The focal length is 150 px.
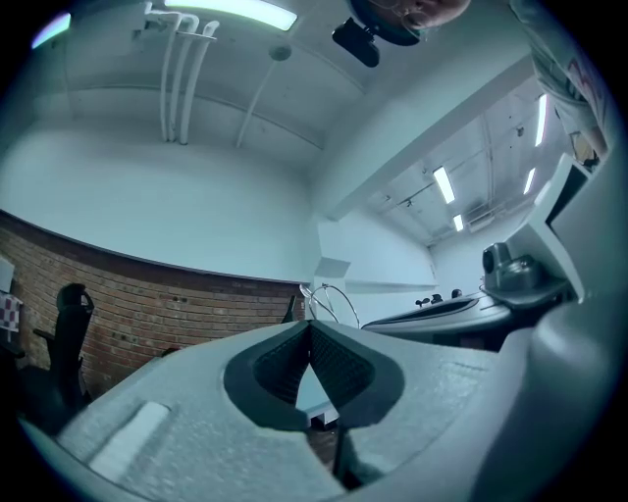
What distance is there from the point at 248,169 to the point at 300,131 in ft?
2.774

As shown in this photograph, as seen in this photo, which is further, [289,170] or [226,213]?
[289,170]

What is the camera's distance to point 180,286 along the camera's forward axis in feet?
2.898

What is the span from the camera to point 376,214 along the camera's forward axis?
3.221 m

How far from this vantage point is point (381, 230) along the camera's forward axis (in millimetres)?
2975

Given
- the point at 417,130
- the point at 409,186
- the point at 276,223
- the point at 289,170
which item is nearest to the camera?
the point at 417,130

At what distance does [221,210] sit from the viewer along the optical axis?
3.887 ft

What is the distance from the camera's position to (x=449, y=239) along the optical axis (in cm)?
444.4

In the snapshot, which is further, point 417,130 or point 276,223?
point 276,223

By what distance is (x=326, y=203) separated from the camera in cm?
166.9

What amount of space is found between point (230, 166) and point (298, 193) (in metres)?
0.910

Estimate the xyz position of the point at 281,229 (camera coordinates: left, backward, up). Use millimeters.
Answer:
(327, -1497, 205)

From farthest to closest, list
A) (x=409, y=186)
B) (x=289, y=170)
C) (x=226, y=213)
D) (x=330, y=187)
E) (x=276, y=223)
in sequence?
1. (x=409, y=186)
2. (x=289, y=170)
3. (x=330, y=187)
4. (x=276, y=223)
5. (x=226, y=213)

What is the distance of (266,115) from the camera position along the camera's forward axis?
4.527ft

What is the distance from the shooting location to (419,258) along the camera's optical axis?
4037 millimetres

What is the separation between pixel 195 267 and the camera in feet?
2.977

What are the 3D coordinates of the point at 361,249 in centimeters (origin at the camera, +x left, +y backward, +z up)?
(-76.2, -224.9, 0.4)

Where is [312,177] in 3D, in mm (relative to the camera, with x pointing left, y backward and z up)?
(5, -2021, 1045)

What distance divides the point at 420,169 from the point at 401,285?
232.2 centimetres

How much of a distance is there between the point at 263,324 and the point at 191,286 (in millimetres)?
656

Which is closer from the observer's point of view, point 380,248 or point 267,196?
point 267,196

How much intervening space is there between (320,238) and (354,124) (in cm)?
142.6

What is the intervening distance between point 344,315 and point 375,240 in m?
1.698
